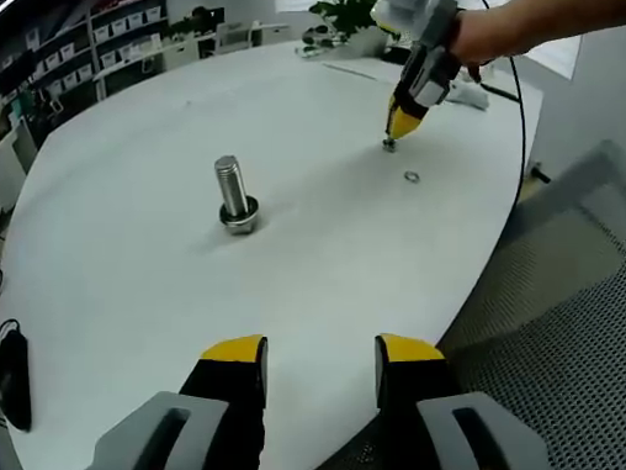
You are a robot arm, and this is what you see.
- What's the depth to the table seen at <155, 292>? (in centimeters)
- 19.1 cm.
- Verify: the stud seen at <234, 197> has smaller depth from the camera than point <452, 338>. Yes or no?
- No.
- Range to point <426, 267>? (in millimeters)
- 207 mm.
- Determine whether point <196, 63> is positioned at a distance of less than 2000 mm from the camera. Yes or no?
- Yes.
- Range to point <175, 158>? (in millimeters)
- 323 mm.
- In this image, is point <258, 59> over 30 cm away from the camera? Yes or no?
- Yes.
